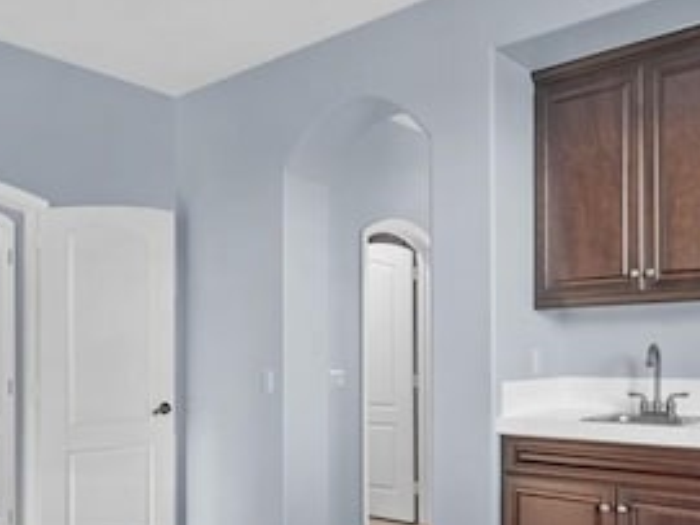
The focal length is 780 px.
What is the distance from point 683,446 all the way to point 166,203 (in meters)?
3.45

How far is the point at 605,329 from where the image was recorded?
12.8ft

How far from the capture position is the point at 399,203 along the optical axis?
560cm

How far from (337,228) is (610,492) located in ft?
8.77

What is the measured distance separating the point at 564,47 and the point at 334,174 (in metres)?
1.81

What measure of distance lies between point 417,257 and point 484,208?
2639 millimetres

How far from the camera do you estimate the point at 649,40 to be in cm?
351

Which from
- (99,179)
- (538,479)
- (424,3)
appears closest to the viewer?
(538,479)

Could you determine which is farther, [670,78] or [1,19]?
[1,19]

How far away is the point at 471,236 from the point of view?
361cm

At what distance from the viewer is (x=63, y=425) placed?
4.30 meters

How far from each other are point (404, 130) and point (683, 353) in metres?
2.60

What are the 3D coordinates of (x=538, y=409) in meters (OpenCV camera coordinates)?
(0.91, 0.73, 3.77)

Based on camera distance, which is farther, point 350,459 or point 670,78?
point 350,459

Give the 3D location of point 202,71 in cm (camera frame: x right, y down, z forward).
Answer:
(-89, -111, 484)

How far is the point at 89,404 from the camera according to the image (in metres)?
4.41

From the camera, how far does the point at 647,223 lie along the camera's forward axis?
347 cm

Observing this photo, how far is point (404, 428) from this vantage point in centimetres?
600

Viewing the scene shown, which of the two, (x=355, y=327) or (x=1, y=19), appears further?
(x=355, y=327)

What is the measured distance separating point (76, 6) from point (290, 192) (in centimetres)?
143

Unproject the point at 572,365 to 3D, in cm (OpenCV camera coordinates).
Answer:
(112, 54, 395)

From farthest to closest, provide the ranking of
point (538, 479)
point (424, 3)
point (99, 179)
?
point (99, 179)
point (424, 3)
point (538, 479)

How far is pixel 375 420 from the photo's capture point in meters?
6.17
